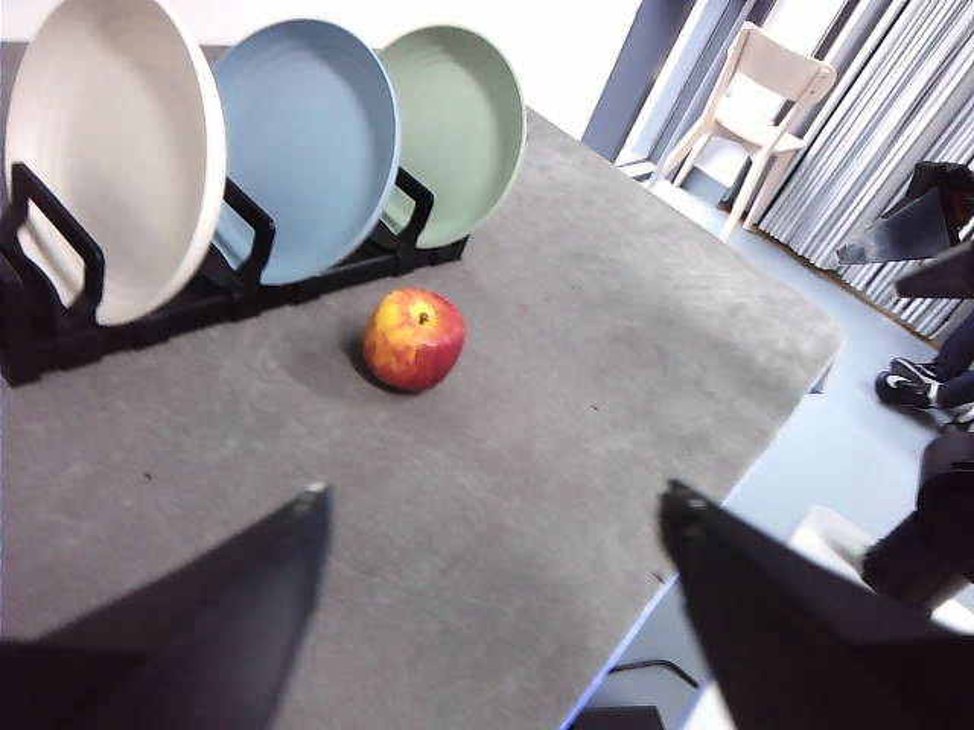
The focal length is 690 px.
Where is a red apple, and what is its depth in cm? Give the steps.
Position in the image: (414, 341)
Edges: (389, 386), (436, 294)
Size in the image = √((436 - 389)² + (386 - 294)²) = 103 px
True size ≈ 7.6 cm
Depth = focal length × true size / size in the image = 690 × 7.6 / 103 = 50.9 cm
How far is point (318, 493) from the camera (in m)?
0.126
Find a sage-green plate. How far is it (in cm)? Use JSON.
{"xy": [458, 130], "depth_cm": 63.8}
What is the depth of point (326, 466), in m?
0.443
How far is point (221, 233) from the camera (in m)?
0.521
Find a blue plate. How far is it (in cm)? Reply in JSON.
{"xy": [303, 146], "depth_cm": 53.3}
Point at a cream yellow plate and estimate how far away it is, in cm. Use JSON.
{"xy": [114, 152], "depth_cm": 45.9}
